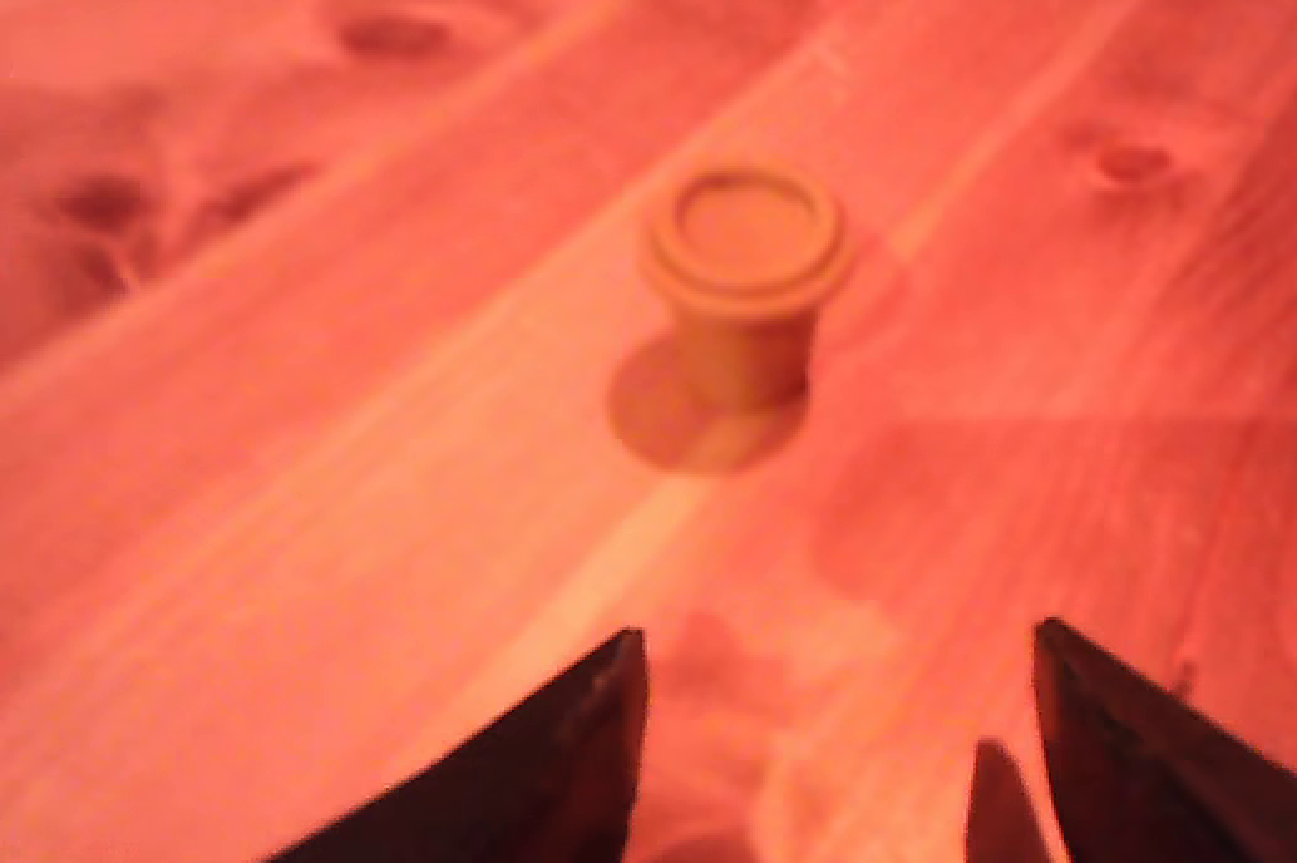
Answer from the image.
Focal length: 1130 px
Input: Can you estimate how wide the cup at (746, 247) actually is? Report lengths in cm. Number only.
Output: 2.6
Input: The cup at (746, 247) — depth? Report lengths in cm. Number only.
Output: 15.7
